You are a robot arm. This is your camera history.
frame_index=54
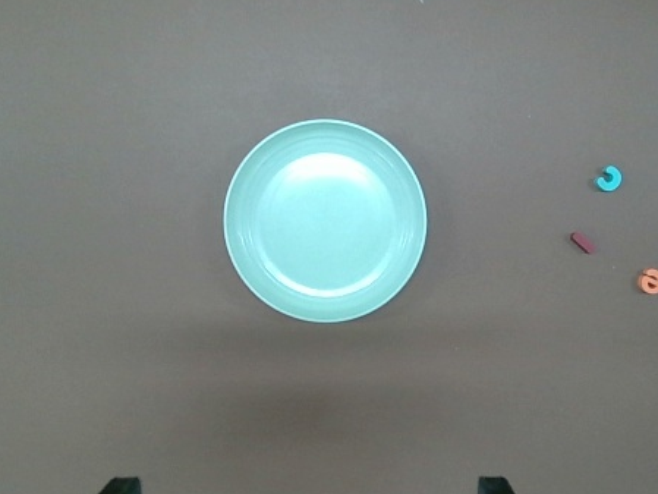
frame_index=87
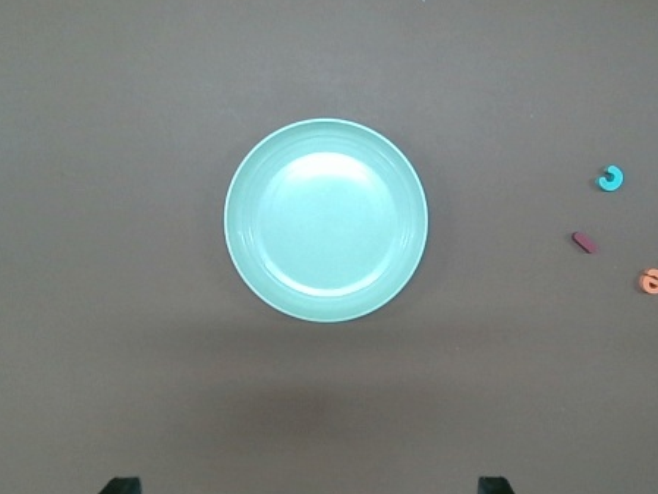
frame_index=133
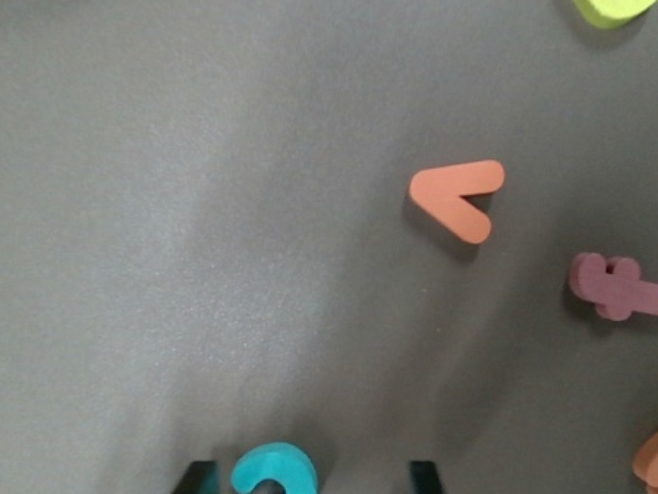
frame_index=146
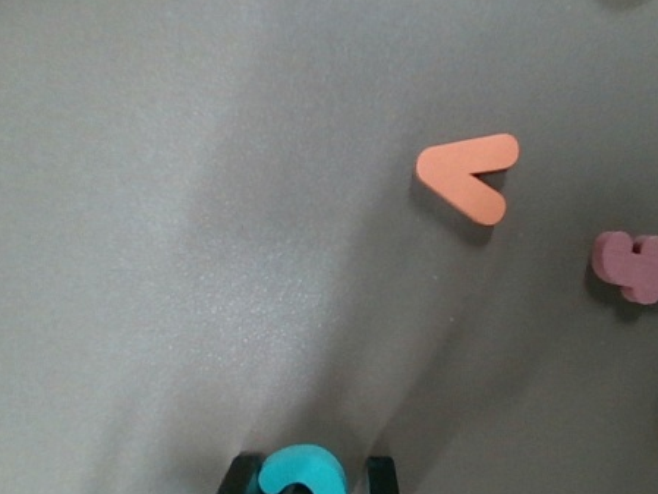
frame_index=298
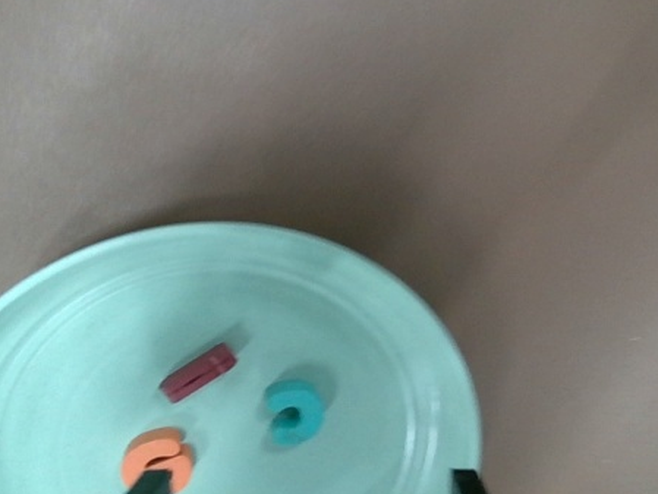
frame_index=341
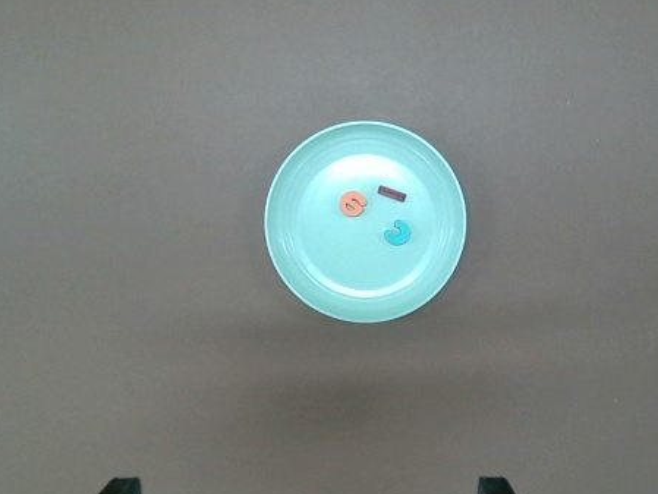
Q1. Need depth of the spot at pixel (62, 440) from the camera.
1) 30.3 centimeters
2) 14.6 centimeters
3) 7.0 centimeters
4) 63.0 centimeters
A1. 4

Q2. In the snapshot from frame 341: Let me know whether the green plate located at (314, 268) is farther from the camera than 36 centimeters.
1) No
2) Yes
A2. 2

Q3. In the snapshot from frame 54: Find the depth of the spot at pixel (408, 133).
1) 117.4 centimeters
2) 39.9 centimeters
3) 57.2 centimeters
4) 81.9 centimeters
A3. 3

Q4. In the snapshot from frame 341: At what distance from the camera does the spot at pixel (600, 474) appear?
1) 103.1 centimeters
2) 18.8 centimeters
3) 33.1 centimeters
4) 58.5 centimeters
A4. 4

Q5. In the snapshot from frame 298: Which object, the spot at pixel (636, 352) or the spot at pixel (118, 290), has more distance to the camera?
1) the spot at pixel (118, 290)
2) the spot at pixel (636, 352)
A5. 2

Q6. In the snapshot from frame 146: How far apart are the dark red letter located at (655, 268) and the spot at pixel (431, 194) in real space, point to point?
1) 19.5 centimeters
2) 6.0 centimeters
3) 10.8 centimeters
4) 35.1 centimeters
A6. 2

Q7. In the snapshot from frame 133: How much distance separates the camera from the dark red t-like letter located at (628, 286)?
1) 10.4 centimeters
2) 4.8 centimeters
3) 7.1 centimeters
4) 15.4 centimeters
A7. 4

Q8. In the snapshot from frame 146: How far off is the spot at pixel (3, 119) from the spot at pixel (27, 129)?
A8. 0.7 centimeters.

